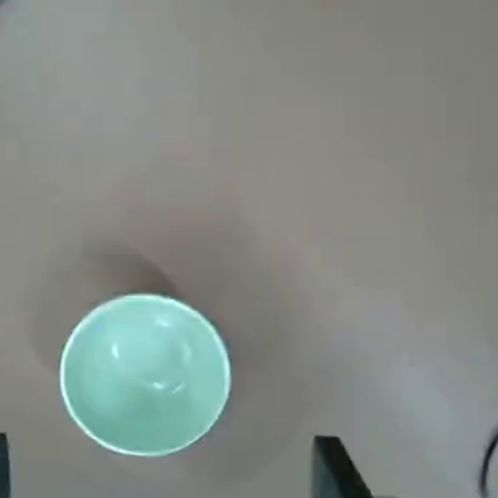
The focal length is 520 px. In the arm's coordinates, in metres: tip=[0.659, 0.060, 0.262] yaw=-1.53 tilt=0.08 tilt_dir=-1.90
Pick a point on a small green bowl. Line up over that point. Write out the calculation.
Small green bowl: at (146, 375)
Going straight down, the gripper lands at: (162, 298)
Gap right in the image: about -0.014 m
Gap up in the image: about -0.069 m
Image right, in the arm's axes = (cos(yaw), sin(yaw)) = (cos(-1.53), sin(-1.53)) = (0.041, -0.999)
Image up, in the arm's axes = (-sin(yaw), cos(yaw)) = (0.999, 0.041)
Move = gap right * image right + gap up * image up = -0.014 * (0.041, -0.999) + (-0.069) * (0.999, 0.041) = (-0.070, 0.011) m
Goal = tip + move = (0.659, 0.060) + (-0.070, 0.011) = (0.589, 0.071) m
Distance to move = sqrt((-0.070)^2 + 0.011^2) = 0.071 m
Lined up to begin with (within 0.02 m)? 0.071 >= 0.02, so no
